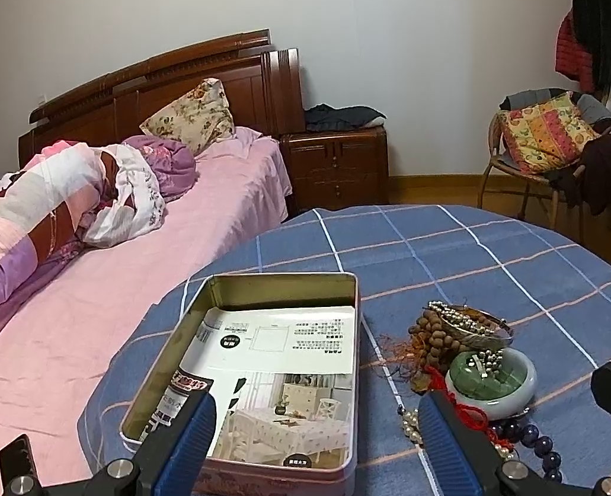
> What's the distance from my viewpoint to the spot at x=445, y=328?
26 cm.
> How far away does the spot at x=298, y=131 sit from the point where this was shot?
187 cm.
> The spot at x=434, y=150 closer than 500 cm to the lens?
Yes.
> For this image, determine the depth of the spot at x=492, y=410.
20 cm.
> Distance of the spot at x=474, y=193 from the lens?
209 cm.
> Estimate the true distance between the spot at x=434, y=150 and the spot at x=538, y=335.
206 cm.
